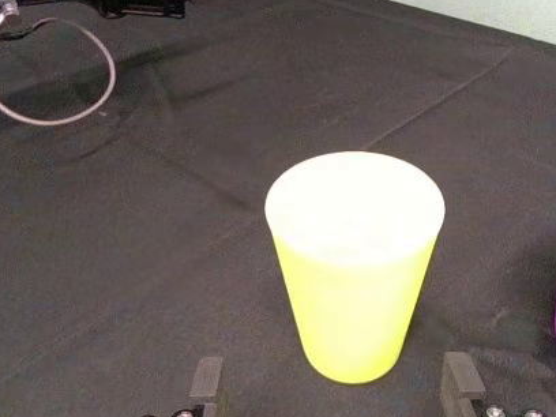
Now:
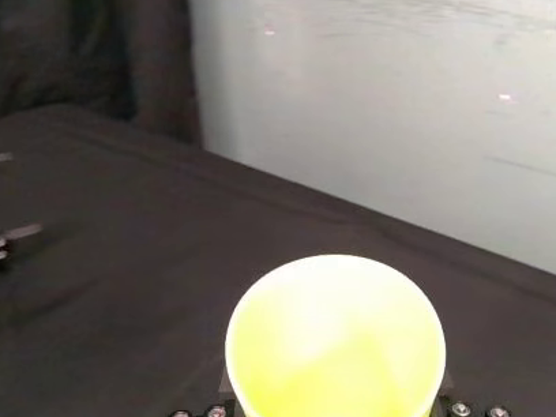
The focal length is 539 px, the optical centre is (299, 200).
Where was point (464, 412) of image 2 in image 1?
on the gripper
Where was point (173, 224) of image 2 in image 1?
[319, 39]
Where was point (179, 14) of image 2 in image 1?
out of view
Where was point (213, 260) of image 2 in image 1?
[365, 68]
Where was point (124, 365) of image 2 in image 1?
[284, 138]
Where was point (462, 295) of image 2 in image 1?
out of view
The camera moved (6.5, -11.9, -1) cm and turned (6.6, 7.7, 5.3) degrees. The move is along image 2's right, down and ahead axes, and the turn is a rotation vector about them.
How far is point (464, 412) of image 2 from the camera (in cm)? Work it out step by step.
Same point in image 1: it moves with the camera, so can't triangulate
Estimated depth ≈ 15.5 cm
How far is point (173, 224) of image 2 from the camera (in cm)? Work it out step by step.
Same point in image 1: (319, 39)
Lens distortion: small
Corrected for the turn = (319, 39) rotated by (-6.6, -7.7, -5.3) degrees = (235, 106)
Parallax in y = 106 - 224 = -118 px
Pixels from centre = 106 - 200 = -94 px
Depth = (focal length * move down - pixels from centre * move ahead) / parallax = (539 * (-11.9) - (-94) * (-1)) / (-118) = (-6414.1 - 94) / (-118) = -6508.1 / (-118) = 55.2 cm
